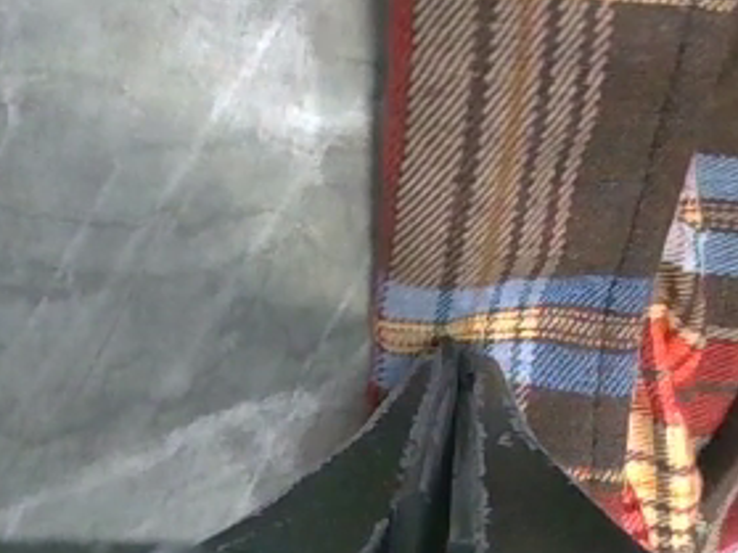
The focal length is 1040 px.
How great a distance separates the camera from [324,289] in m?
0.140

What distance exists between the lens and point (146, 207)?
119mm

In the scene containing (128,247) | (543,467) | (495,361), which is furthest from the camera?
(495,361)

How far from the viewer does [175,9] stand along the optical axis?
0.361 ft

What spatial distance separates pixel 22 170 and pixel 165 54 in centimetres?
1.9

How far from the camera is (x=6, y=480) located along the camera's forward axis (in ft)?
0.405

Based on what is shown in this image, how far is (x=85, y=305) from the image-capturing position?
0.120 metres

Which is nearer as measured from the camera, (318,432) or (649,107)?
(649,107)

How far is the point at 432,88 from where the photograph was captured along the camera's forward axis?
0.380 feet

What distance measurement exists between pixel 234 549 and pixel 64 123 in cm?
5.0

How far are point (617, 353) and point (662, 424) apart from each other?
0.020m

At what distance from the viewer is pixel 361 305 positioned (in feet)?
0.476

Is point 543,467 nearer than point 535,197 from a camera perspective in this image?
Yes

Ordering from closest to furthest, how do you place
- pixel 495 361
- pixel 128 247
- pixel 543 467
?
pixel 543 467 → pixel 128 247 → pixel 495 361

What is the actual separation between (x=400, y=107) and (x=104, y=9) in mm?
34

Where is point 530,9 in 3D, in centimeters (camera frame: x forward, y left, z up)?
(11.1, -1.8, 2.9)

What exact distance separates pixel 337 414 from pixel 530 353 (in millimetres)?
32

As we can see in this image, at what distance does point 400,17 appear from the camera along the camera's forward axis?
0.375 ft

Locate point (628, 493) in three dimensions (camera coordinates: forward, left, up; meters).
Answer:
(0.153, -0.039, -0.033)

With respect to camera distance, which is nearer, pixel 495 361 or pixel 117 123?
pixel 117 123

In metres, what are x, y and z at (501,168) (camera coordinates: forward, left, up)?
(0.121, -0.016, 0.013)

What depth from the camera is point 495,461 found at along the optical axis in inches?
3.94
